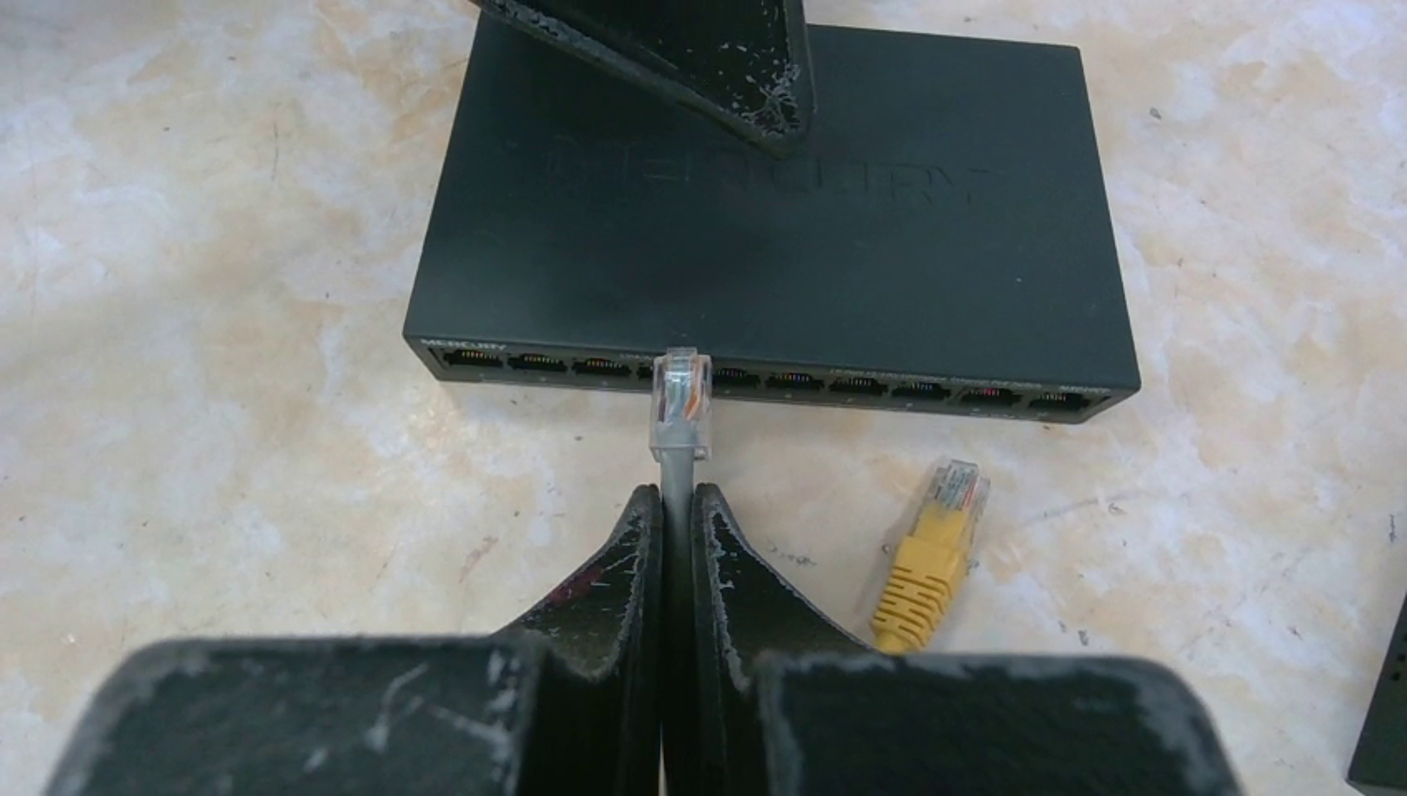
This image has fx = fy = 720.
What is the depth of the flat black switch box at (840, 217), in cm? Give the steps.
Real span ≈ 15.5 cm
Edge pixels: (438, 189), (1112, 236)
Apparent span = √((1112 - 438)² + (236 - 189)²) = 676 px
Depth = focal length × real span / apparent span = 720 × 15.5 / 676 = 16.5 cm
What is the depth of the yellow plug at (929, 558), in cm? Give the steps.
Real span ≈ 1.5 cm
Edge pixels: (898, 542), (965, 576)
Apparent span = √((965 - 898)² + (576 - 542)²) = 75 px
Depth = focal length × real span / apparent span = 720 × 1.5 / 75 = 14.4 cm
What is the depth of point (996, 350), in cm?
15.4
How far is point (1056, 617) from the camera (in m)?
0.16
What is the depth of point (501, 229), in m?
0.16
